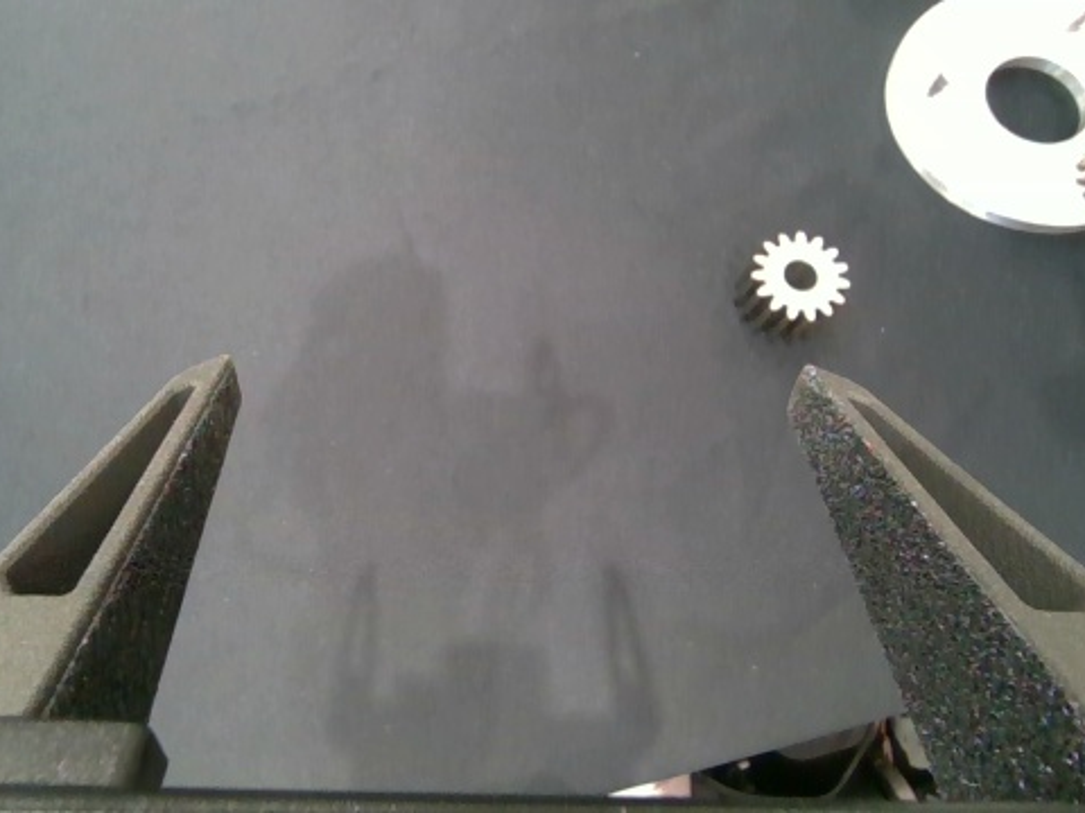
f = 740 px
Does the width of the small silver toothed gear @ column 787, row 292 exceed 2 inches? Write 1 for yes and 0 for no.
0

